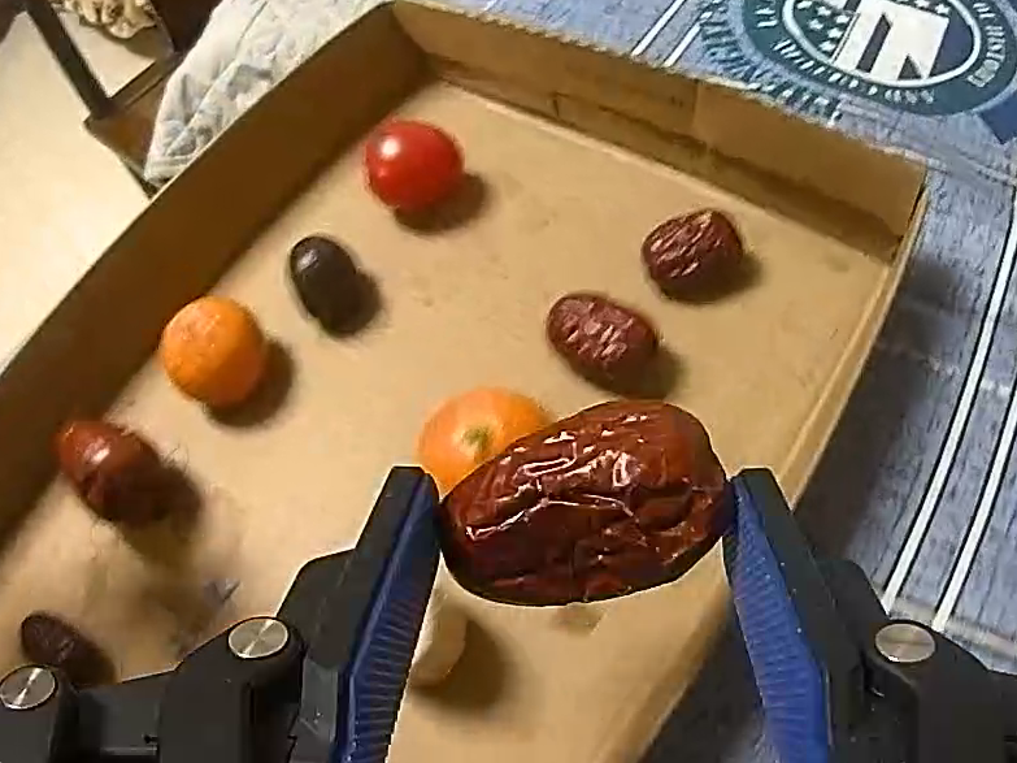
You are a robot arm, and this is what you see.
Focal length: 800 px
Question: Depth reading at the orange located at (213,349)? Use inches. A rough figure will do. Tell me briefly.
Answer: 8 in or so.

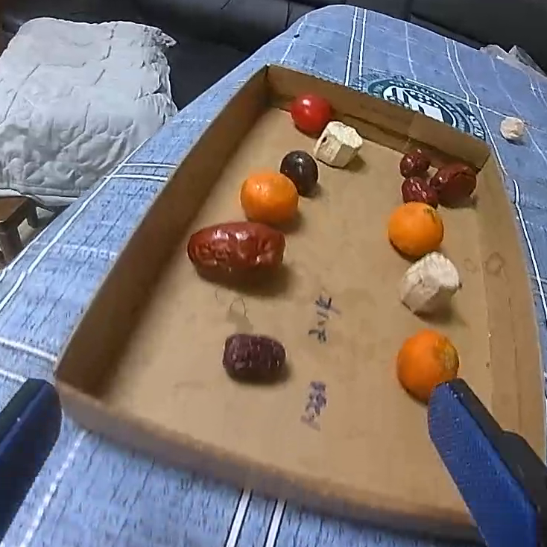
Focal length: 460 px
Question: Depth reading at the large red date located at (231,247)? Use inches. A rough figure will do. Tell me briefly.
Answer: 9 in or so.

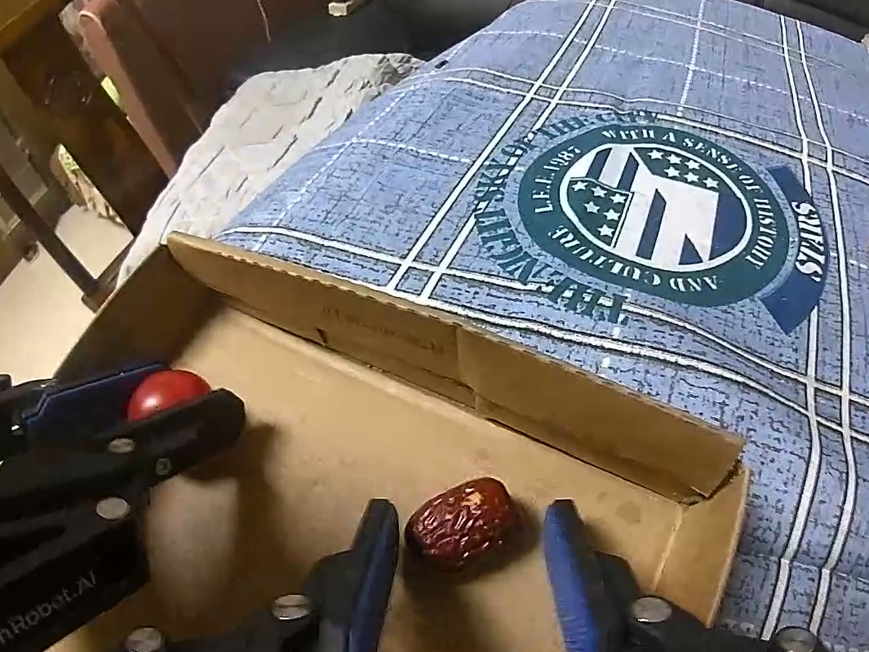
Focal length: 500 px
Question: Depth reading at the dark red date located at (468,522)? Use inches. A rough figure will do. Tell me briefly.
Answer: 5 in or so.

